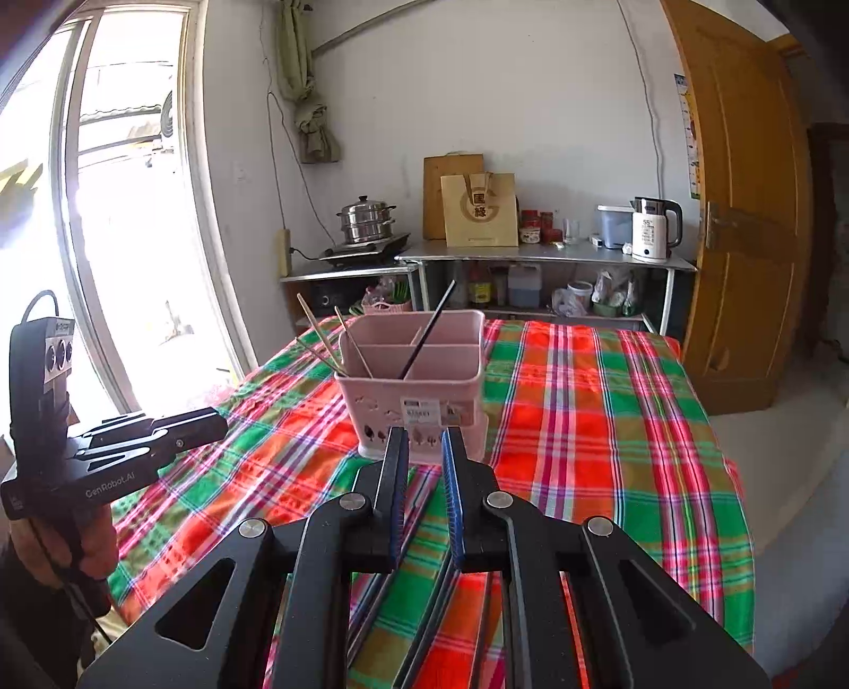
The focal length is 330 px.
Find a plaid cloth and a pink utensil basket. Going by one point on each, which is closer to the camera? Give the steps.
Plaid cloth: at (599, 422), depth ≈ 35.7 cm
Pink utensil basket: at (440, 393), depth ≈ 30.0 cm
Compare the depths: 30.0 < 35.7
Answer: pink utensil basket
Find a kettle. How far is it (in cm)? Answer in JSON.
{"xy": [650, 240], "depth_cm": 90.5}
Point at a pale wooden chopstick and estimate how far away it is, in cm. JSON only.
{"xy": [364, 357], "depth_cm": 35.4}
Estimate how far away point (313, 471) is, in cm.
35.1
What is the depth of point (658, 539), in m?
0.202
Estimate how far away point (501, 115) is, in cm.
123.2
